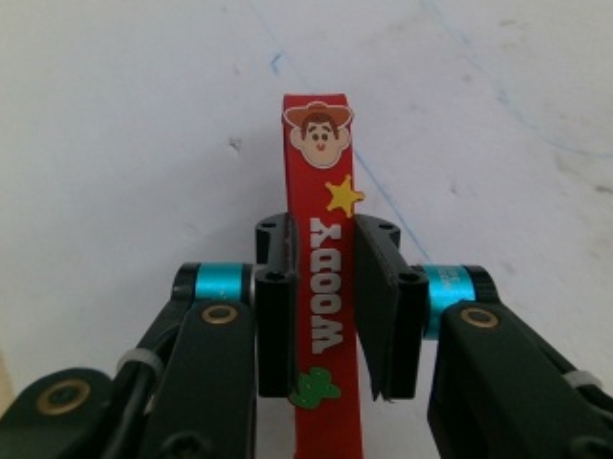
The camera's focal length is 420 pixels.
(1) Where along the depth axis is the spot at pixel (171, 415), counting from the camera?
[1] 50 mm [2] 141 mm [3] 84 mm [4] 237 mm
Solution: 1
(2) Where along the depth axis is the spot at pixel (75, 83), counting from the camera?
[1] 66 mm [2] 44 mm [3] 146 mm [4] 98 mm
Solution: 3
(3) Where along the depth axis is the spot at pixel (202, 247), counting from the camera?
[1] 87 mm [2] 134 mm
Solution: 2
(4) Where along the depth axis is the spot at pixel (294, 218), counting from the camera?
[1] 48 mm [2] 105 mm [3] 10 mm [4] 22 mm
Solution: 2
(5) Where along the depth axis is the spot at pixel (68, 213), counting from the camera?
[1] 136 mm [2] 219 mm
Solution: 1
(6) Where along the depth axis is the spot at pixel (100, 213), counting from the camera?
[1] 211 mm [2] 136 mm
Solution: 2
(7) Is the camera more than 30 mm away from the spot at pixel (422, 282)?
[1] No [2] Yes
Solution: 2
